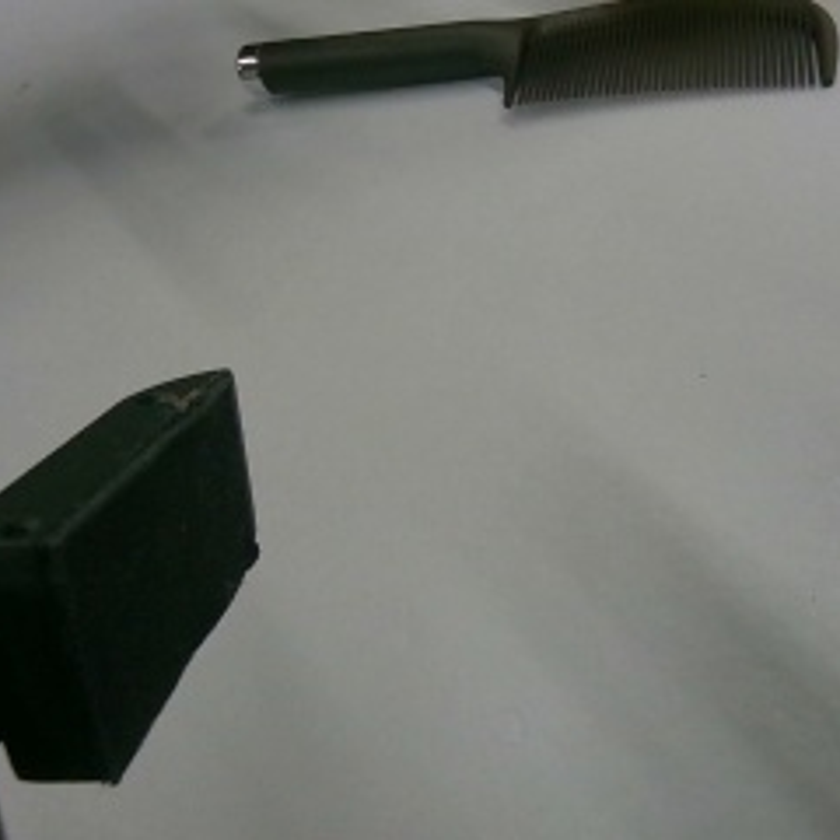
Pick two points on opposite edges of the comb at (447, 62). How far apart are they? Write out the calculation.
Actual size ≈ 21.7 cm
Opposite edges: (239, 76), (833, 37)
Apparent size = sqrt((833 - 239)^2 + (76 - 37)^2) = 595 px
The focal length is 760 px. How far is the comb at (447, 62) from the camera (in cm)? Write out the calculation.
Depth = focal length * actual size / apparent size = 760 * 21.7 / 595 = 27.7 cm
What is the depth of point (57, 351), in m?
0.250
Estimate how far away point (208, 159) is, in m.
0.296
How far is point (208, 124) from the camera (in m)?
0.312
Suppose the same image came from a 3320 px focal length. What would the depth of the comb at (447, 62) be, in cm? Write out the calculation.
Depth = focal length * actual size / apparent size = 3320 * 21.7 / 595 = 121.1 cm
